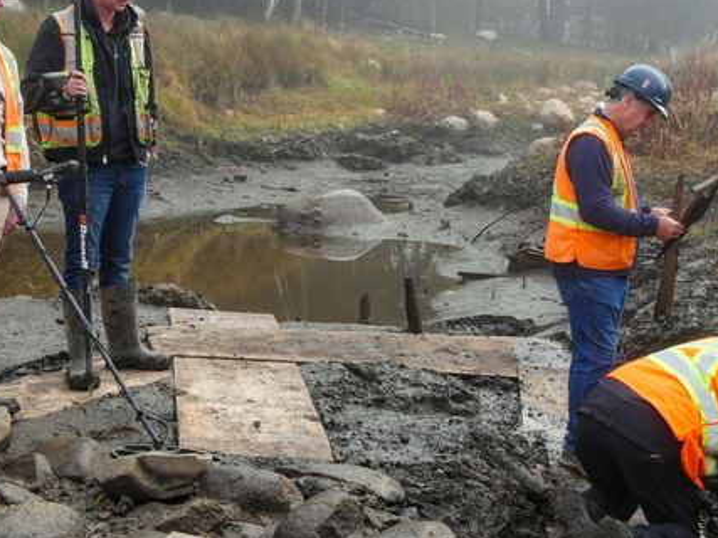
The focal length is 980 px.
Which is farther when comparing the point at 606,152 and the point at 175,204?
the point at 175,204

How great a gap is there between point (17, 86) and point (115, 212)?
2.77ft

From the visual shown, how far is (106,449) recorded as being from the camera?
3921mm

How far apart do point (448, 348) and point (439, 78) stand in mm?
17392

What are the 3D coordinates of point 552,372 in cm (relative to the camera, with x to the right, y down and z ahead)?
(116, 62, 589)

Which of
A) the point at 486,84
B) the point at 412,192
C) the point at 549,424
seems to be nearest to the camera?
the point at 549,424

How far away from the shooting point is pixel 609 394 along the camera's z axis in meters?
3.93

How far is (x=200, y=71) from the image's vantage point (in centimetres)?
1734

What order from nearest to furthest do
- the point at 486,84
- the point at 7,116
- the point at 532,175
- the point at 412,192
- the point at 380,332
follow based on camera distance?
the point at 7,116
the point at 380,332
the point at 532,175
the point at 412,192
the point at 486,84

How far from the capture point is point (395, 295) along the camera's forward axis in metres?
9.61

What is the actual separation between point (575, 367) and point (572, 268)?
485 millimetres

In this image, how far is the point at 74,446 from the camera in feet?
12.5

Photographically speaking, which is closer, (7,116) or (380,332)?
(7,116)

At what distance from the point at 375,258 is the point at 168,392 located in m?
6.41

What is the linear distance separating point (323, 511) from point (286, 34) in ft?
61.5

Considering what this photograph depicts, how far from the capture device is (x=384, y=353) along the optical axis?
5.90 m

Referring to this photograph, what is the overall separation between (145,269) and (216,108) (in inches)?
288

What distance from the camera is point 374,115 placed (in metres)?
19.7

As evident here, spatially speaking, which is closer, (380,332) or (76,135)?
(76,135)

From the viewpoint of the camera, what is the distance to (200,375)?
5.12 metres

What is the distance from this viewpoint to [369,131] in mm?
18430

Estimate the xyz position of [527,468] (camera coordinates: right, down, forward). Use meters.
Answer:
(0.79, 0.93, 4.59)

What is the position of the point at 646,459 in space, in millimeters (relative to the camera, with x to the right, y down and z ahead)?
(1111, 737, 3781)
